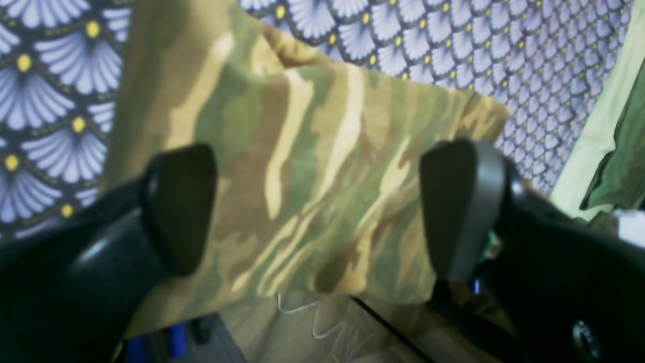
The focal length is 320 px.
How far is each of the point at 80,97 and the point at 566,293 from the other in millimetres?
177

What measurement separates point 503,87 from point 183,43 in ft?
1.09

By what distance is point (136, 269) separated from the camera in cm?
7.3

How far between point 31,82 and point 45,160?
0.104 ft

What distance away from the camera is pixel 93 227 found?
6.3 cm

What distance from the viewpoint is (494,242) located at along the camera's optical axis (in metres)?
0.08

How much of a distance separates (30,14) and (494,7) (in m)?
0.33

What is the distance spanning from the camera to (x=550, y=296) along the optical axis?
6.4cm

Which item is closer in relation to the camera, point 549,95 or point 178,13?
point 178,13

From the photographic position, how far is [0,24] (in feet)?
0.38

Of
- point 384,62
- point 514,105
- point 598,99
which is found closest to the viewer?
point 384,62

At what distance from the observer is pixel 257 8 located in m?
0.17

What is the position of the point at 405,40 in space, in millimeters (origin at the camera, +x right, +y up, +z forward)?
(62, 105, 239)

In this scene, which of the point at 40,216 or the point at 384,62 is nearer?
the point at 40,216

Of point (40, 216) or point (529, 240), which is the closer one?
point (529, 240)

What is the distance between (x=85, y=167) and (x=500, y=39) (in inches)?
13.93

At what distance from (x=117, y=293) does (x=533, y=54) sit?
0.44 meters

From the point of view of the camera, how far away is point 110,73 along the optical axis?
13.9 cm

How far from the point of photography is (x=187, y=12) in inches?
4.97

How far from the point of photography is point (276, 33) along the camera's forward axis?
17.3 centimetres

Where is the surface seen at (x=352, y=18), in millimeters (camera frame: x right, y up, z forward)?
(19, 104, 204)

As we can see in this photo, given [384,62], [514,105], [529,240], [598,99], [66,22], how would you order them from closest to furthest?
[529,240] → [66,22] → [384,62] → [514,105] → [598,99]

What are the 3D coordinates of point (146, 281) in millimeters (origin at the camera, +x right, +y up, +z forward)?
(-42, -24, 76)
